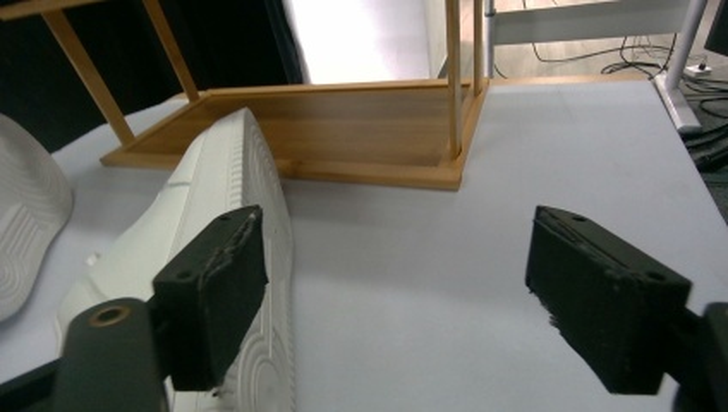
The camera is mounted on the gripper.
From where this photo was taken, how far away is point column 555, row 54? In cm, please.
208.6 centimeters

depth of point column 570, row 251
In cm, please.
7.7 centimeters

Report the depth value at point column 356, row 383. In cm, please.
20.3 centimeters

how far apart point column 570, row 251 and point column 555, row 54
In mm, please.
2420 millimeters

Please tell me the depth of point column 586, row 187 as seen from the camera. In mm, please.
289 millimeters

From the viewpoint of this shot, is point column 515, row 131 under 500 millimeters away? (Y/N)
Y

